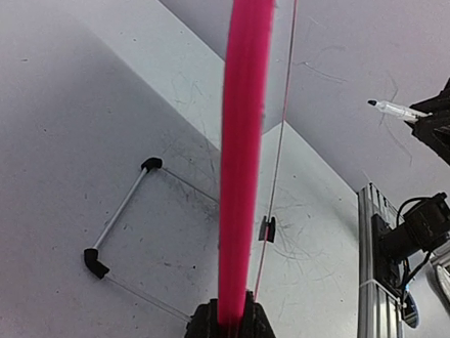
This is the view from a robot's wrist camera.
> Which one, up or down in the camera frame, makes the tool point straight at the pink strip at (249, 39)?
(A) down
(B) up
(B) up
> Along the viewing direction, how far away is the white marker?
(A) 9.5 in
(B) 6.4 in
(A) 9.5 in
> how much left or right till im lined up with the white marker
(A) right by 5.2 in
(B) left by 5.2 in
(A) right by 5.2 in
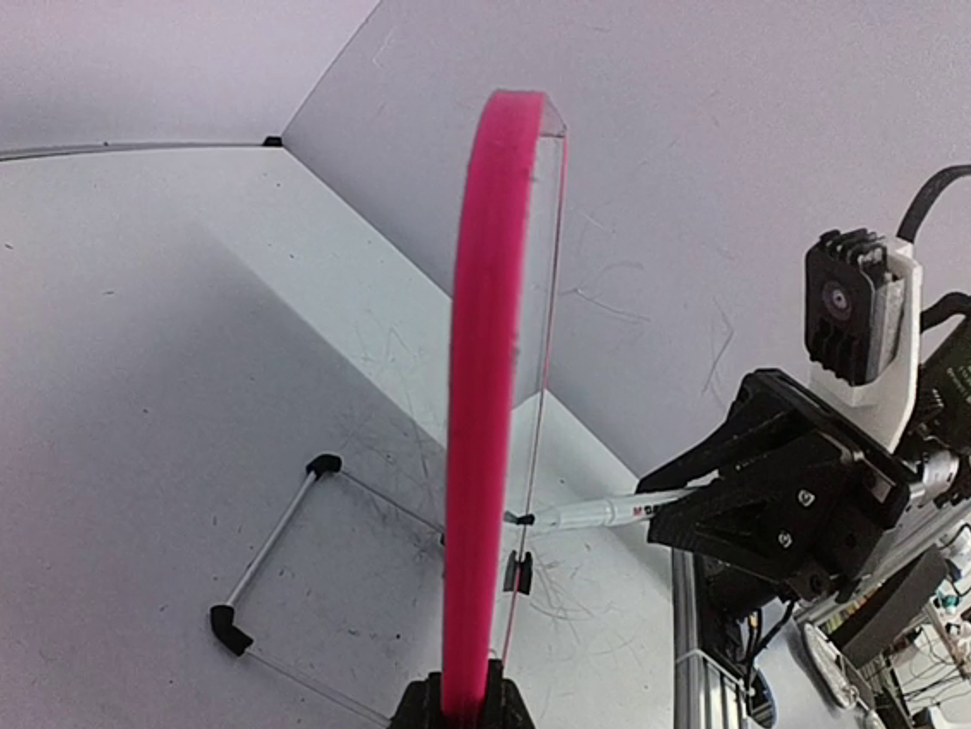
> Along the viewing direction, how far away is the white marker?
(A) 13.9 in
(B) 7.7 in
(B) 7.7 in
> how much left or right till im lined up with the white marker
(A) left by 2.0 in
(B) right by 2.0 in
(B) right by 2.0 in
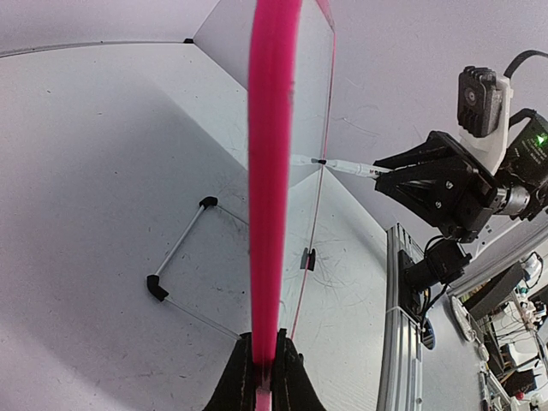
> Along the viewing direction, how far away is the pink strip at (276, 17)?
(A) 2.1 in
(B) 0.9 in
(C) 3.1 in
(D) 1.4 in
(D) 1.4 in
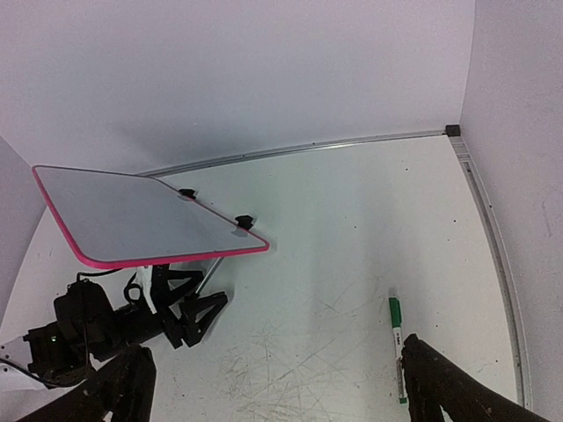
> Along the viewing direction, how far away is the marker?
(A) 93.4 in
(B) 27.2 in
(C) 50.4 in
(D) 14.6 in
(D) 14.6 in
